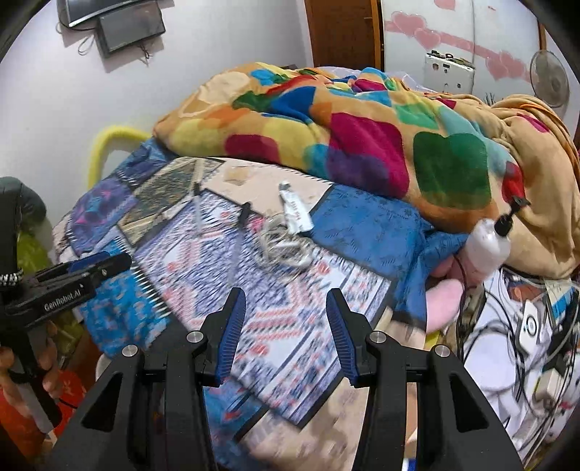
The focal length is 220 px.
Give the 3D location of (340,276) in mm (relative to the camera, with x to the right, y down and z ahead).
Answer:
(60, 38, 227)

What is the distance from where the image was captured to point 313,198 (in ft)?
0.999

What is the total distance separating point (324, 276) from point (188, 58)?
63.98 inches

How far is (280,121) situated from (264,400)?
46.0cm

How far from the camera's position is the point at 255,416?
0.501 feet

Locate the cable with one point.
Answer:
(282,246)

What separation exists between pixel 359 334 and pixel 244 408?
154 millimetres

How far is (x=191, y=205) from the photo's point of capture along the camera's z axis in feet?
1.130

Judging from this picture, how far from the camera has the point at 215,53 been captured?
116.1cm

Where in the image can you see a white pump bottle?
(489, 246)

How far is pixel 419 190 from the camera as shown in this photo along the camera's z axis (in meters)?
0.292

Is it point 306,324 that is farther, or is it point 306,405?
point 306,324

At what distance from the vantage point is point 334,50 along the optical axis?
1792 millimetres

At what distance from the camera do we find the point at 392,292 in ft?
0.673

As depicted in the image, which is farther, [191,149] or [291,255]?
[191,149]

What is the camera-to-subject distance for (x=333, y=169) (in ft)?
1.192

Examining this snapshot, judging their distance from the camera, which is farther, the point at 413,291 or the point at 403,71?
the point at 403,71

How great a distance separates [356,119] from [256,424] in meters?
0.447

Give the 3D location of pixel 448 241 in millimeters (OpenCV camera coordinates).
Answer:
(232, 2, 253)
